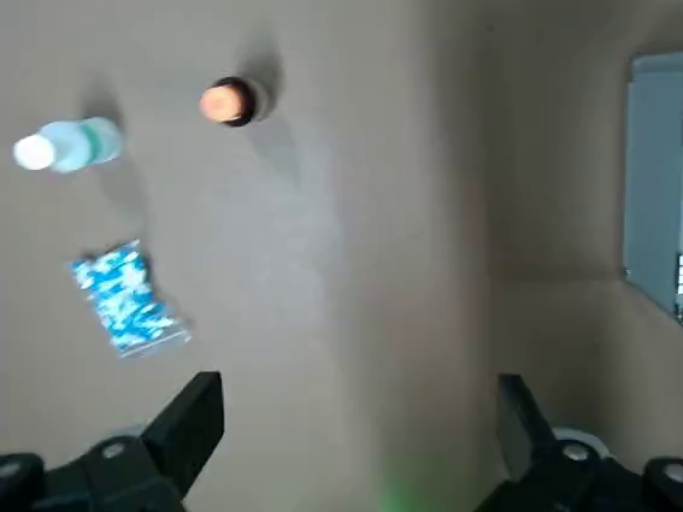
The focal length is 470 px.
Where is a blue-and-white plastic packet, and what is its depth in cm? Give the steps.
Pixel: (140, 324)
Edge pixels: (103, 254), (156, 349)
Span in pixels = √((156 - 103)² + (349 - 254)²) = 109 px
True span ≈ 13.1 cm
Depth = focal length × true span / span in pixels = 470 × 13.1 / 109 = 56.5 cm
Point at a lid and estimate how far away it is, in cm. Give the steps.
Pixel: (33, 151)
Edge pixels: (34, 134), (34, 169)
Span in pixels = 169 - 134 = 35 px
True span ≈ 3.1 cm
Depth = focal length × true span / span in pixels = 470 × 3.1 / 35 = 41.6 cm
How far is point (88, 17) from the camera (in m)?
0.460
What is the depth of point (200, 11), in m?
0.459
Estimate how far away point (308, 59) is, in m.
0.473
